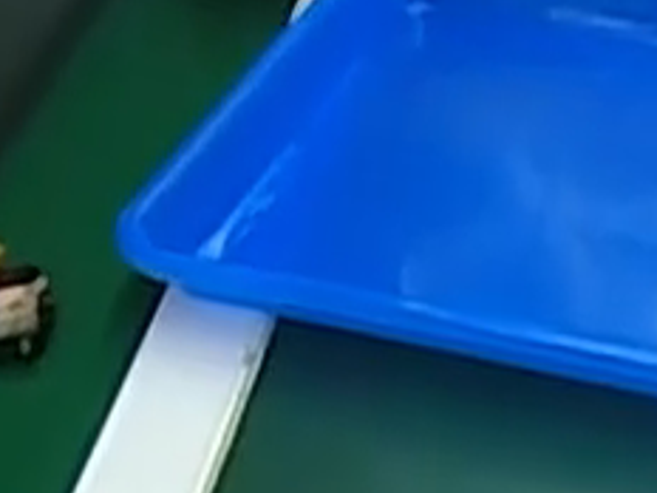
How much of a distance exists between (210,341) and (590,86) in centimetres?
19.7

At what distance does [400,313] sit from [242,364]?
2.17 inches

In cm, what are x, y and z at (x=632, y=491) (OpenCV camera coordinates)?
(9.0, 7.3, 58.3)

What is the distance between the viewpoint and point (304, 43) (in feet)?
2.40

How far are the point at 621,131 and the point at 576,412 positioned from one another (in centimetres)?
15.4

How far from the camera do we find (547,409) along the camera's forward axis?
0.60 m

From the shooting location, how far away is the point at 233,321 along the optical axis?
24.94 inches

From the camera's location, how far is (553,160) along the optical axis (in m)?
0.70

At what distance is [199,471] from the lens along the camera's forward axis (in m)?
0.58

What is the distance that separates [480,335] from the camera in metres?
0.59

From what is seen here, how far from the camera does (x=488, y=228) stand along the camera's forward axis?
0.66 m

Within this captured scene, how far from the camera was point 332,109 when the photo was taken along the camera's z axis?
0.72 meters

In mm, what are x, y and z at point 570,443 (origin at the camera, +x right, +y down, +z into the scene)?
(74, 60, 600)

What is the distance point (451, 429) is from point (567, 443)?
0.04 m

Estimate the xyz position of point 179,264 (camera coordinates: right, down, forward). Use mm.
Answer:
(-48, 6, 623)

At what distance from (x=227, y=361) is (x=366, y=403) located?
4.6 cm

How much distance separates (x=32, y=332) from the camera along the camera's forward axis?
63.8 centimetres

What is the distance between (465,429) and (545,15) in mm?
216
